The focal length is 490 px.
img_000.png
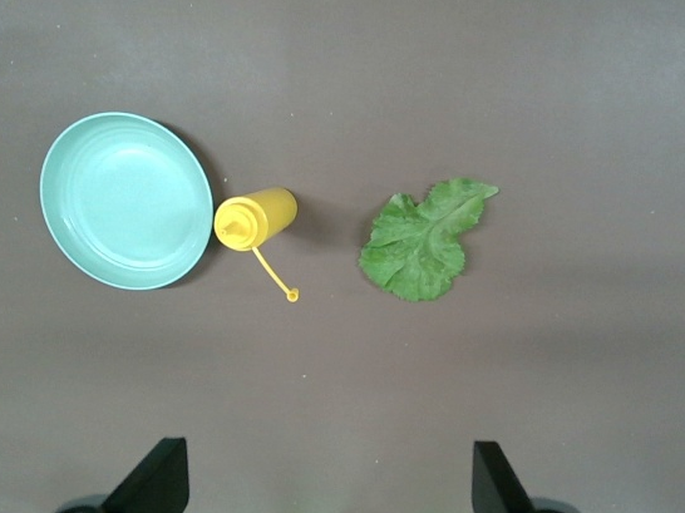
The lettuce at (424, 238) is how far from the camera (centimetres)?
54.1 cm.
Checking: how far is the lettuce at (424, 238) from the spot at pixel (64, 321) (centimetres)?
46.5 cm.
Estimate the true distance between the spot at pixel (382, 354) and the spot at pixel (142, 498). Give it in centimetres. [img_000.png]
48.6 cm.
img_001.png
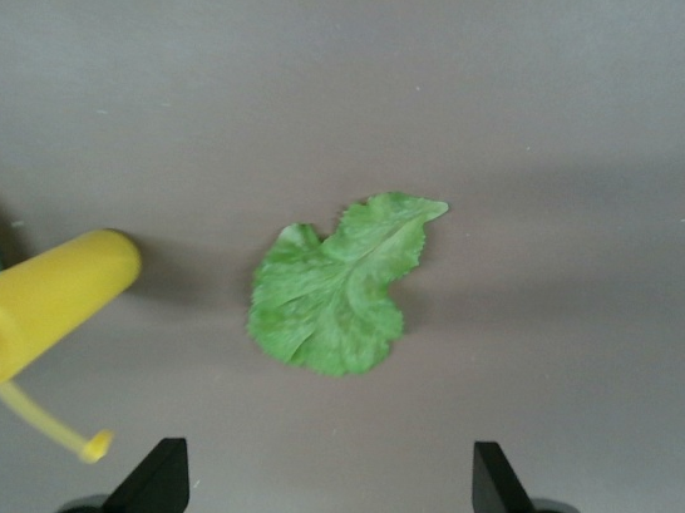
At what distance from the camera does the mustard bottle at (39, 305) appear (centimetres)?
25.4 cm.
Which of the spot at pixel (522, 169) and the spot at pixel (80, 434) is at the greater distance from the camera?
The spot at pixel (80, 434).
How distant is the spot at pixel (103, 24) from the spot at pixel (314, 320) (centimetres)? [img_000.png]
39.8 cm.
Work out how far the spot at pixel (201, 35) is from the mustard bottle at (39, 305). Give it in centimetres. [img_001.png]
18.8 cm.
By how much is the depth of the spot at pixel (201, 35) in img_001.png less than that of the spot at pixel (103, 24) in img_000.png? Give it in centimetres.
22.4 cm.
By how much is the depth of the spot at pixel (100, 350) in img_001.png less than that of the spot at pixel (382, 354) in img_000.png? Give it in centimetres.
20.3 cm.
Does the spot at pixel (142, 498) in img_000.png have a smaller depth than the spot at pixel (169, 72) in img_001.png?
Yep.
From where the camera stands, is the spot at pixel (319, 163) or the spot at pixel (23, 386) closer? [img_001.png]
The spot at pixel (319, 163).
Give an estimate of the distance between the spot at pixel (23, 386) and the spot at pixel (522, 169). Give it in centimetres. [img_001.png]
42.6 cm.
